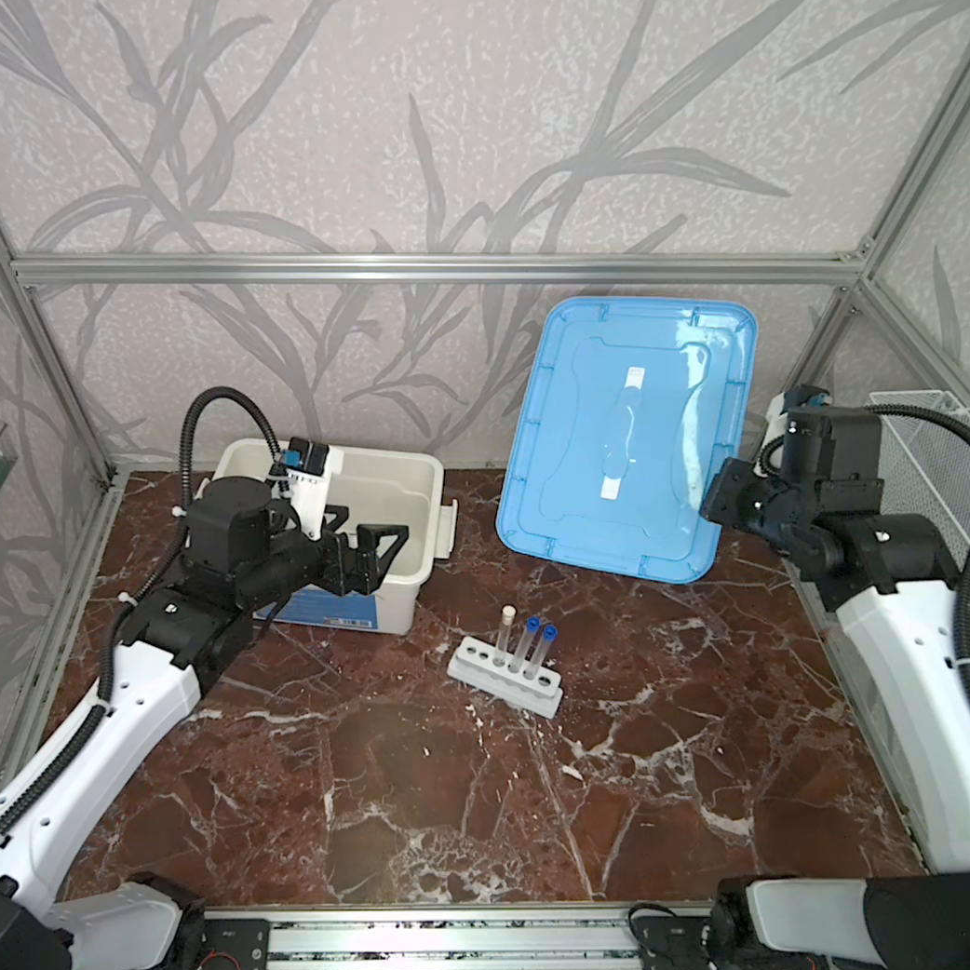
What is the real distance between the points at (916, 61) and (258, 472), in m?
0.981
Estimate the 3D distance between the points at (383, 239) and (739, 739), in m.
0.845
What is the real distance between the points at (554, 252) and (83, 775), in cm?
88.4
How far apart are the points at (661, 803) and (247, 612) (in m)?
0.614
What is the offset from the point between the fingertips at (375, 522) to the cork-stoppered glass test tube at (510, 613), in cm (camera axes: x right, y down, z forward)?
16.6, 11.4, 12.0
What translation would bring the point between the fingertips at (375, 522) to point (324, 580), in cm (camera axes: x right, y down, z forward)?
-4.8, 5.7, -7.4
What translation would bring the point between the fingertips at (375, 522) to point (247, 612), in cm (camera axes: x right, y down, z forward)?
-10.1, 7.6, -17.4
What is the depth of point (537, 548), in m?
0.823
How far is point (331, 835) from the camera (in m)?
0.843
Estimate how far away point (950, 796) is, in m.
0.423
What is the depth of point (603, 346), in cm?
85.3
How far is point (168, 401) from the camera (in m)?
1.180
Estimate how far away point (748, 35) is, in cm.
78.2
